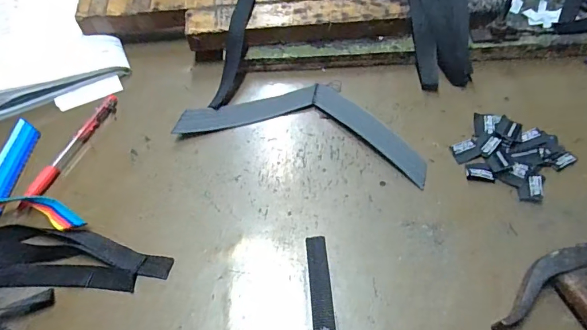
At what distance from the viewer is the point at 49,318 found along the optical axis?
30.4 cm

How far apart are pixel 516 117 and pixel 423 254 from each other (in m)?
0.179

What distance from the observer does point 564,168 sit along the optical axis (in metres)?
0.354

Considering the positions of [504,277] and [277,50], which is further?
[277,50]

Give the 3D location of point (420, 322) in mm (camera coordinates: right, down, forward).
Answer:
(93, 115, 293)

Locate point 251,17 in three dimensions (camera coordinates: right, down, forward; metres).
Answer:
(-0.042, -0.149, 0.409)

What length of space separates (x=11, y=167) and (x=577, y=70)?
1.848ft

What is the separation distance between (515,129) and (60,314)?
0.408 metres

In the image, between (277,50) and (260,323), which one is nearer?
(260,323)

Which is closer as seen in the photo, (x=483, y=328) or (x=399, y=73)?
(x=483, y=328)

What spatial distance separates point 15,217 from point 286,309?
0.780ft

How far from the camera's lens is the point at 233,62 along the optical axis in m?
0.405

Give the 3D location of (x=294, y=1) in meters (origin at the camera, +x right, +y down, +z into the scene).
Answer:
(0.002, -0.172, 0.425)

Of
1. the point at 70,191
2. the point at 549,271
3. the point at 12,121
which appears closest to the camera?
the point at 549,271

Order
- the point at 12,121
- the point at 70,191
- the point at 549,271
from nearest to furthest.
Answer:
the point at 549,271 → the point at 70,191 → the point at 12,121

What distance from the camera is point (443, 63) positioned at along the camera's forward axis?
16.09 inches

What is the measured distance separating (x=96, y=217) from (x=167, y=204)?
0.057m

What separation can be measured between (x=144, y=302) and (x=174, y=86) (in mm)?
217

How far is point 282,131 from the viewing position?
38.8cm

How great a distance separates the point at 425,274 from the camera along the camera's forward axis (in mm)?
311

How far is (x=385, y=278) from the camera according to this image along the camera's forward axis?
0.311 meters

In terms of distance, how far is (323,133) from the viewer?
384 mm

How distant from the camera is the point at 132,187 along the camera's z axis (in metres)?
0.361
